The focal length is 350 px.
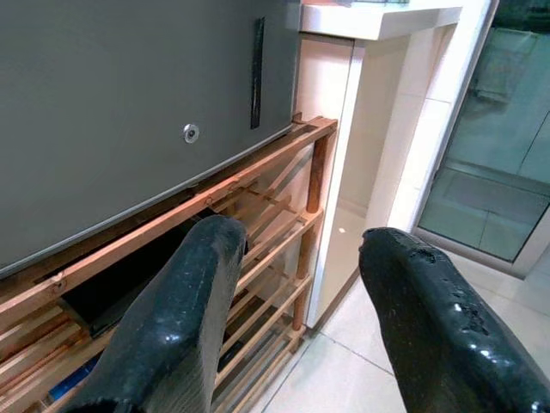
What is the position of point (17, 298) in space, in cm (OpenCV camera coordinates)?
(-18.1, 6.7, 24.6)

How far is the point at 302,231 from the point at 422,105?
0.56 meters

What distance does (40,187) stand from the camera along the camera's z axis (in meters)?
0.25

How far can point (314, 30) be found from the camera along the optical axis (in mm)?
514

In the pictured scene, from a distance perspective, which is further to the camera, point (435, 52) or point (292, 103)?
point (435, 52)

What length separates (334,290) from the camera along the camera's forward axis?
91.1 cm

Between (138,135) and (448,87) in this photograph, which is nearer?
(138,135)

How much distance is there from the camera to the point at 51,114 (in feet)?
0.78

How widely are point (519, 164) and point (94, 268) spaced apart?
122.0 cm

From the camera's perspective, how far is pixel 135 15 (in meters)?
0.26

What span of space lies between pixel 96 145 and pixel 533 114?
1176 mm

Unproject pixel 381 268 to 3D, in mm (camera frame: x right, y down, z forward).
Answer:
(27, 16, 87)

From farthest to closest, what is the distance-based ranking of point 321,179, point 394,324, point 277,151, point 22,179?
point 321,179, point 277,151, point 22,179, point 394,324

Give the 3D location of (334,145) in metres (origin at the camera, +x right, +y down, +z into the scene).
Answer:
(0.105, -0.097, 0.600)

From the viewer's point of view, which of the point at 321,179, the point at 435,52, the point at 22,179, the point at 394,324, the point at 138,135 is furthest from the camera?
the point at 435,52

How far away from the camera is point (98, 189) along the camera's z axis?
0.934 ft

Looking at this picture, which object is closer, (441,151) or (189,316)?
(189,316)

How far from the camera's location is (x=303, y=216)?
667mm

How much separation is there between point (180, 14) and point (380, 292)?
28.7 cm

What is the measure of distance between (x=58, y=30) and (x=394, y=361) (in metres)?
0.27

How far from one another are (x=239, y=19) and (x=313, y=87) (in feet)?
0.82

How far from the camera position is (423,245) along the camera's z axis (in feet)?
0.26

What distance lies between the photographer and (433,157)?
99.1 centimetres
